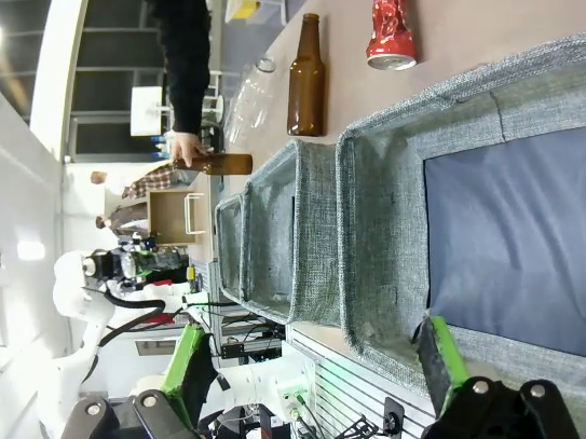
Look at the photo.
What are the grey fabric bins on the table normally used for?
They are used for storing and sorting items.

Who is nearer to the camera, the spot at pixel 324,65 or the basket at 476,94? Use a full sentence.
Of the spot at pixel 324,65 and the basket at 476,94, nearest the camera position is the basket at 476,94.

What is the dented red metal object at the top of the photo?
A crushed drink can

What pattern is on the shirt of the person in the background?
Plaid

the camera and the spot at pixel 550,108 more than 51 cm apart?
No.

